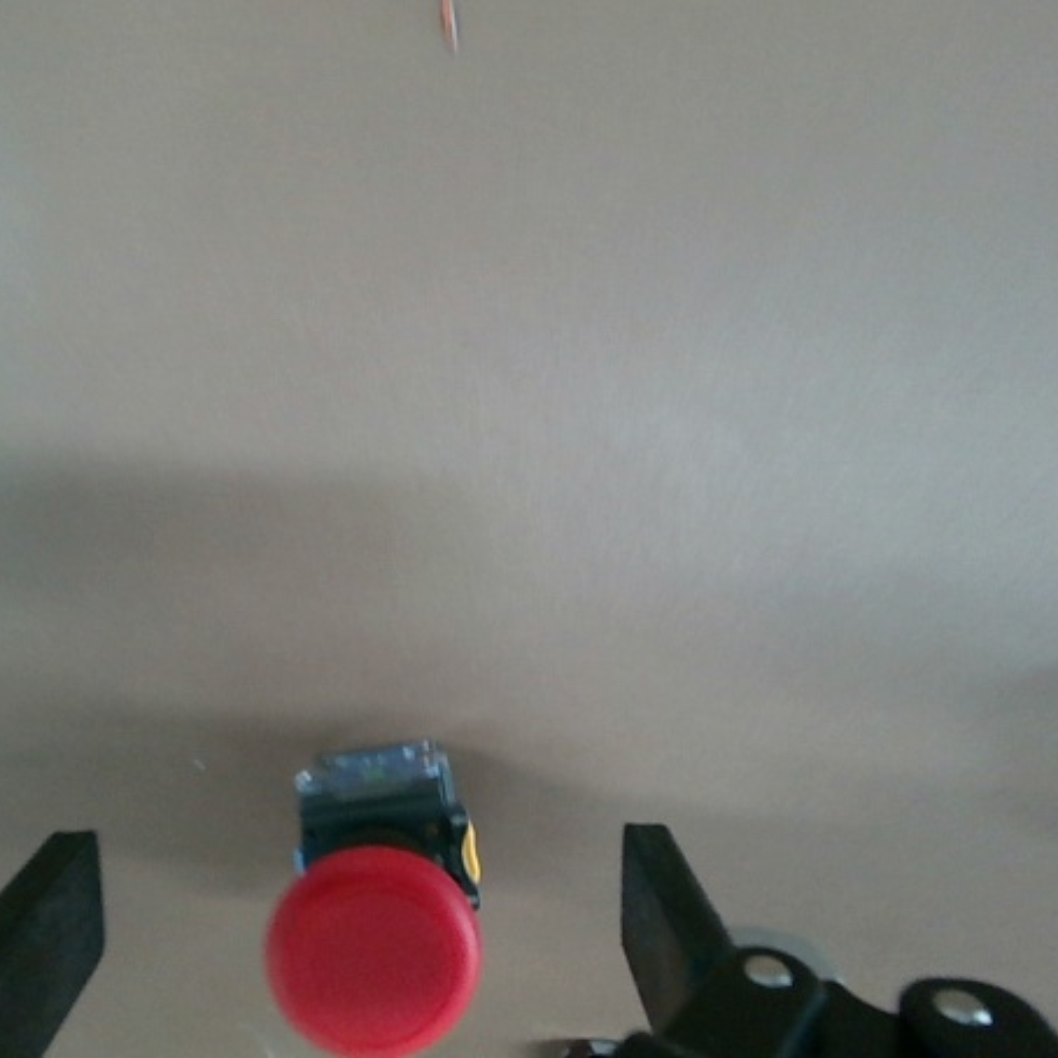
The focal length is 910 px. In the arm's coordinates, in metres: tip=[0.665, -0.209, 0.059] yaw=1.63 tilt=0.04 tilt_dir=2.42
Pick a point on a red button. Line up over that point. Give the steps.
Red button: pixel (376, 956)
Going straight down, the gripper lands at: (365, 850)
Offset right in the image ≈ 0.002 m
Offset up in the image ≈ -0.014 m
Image right, in the arm's axes = (cos(yaw), sin(yaw)) = (cos(1.63), sin(1.63)) = (-0.059, 0.998)
Image up, in the arm's axes = (-sin(yaw), cos(yaw)) = (-0.998, -0.059)
Move = offset right × image right + offset up × image up = 0.002 × (-0.059, 0.998) + (-0.014) × (-0.998, -0.059) = (0.014, 0.003) m
New position = tip + move = (0.665, -0.209) + (0.014, 0.003) = (0.679, -0.206) m
Length of the move = √(0.014² + 0.003²) = 0.014 m
Lined up before moving (within 0.02 m)? 0.014 < 0.02, so yes
